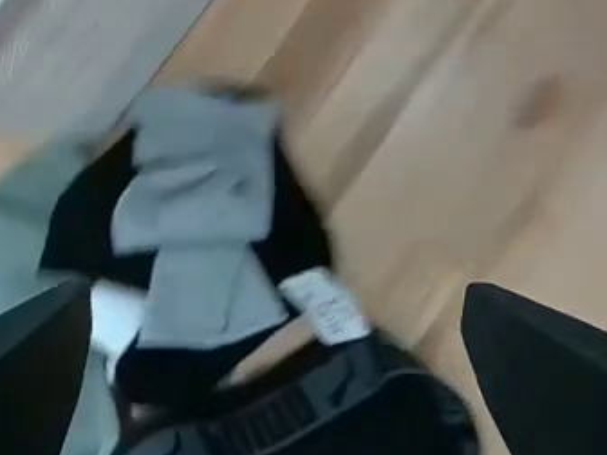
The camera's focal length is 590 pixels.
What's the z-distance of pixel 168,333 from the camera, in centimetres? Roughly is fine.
33 cm
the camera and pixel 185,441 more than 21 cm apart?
Yes
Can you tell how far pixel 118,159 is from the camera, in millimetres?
348 mm
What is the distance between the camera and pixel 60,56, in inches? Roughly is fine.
8 in
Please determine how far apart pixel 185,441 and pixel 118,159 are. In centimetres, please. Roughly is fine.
17 cm
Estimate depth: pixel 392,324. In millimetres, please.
374 mm
